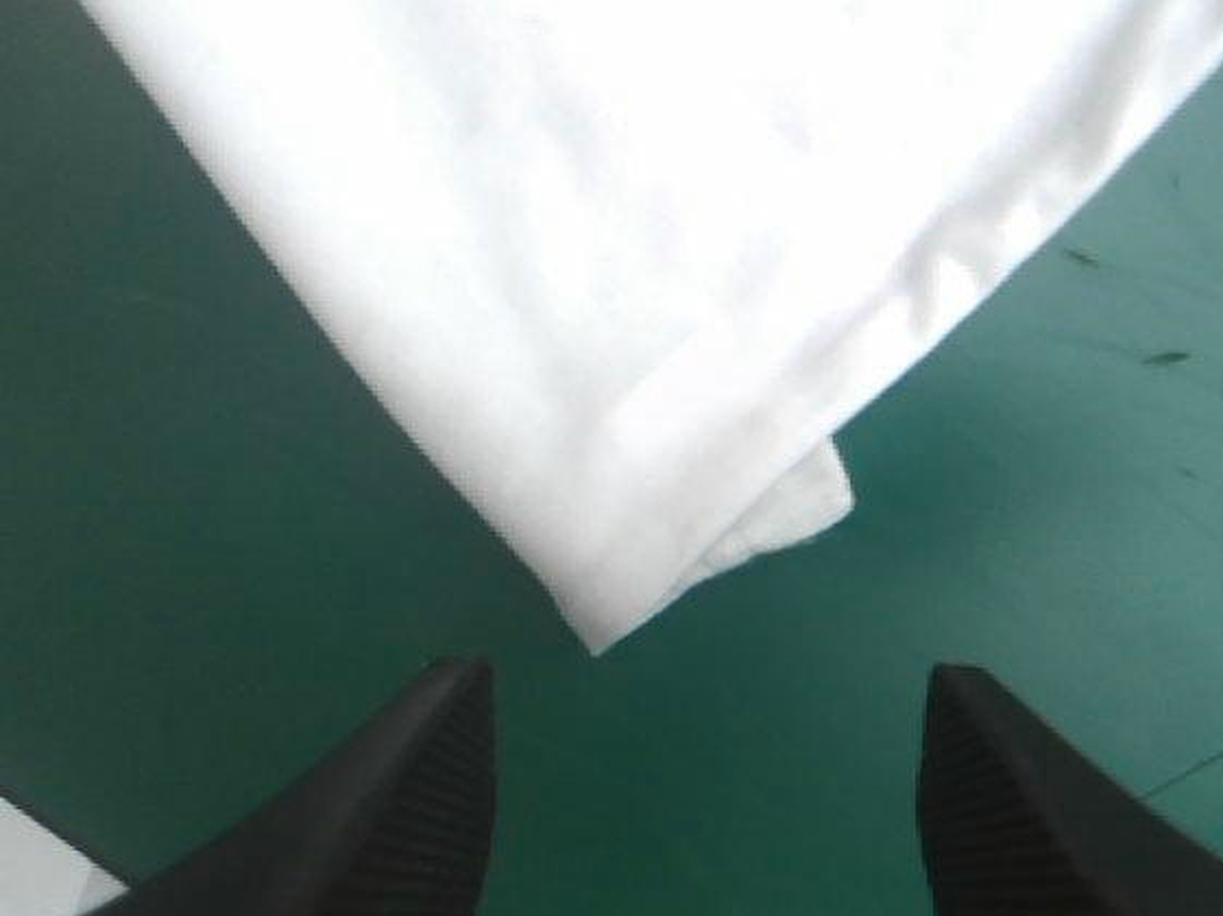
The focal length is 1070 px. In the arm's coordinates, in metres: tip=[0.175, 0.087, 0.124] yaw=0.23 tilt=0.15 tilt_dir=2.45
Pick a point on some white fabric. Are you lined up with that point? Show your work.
White fabric: pixel (622, 234)
Spot straight below the gripper: (730, 596)
Gap right in the picture ~ -0.016 m
Gap up in the picture ~ 0.054 m
Picture right, in the arm's axes = (cos(yaw), sin(yaw)) = (cos(0.23), sin(0.23)) = (0.974, 0.228)
Picture up, in the arm's axes = (-sin(yaw), cos(yaw)) = (-0.228, 0.974)
Move = gap right * picture right + gap up * picture up = -0.016 * (0.974, 0.228) + 0.054 * (-0.228, 0.974) = (-0.028, 0.049) m
Target = tip + move = (0.175, 0.087) + (-0.028, 0.049) = (0.147, 0.136) m
Length of the move = sqrt((-0.028)**2 + 0.049**2) = 0.056 m
Lined up (within 0.02 m)? 0.056 >= 0.02, so no
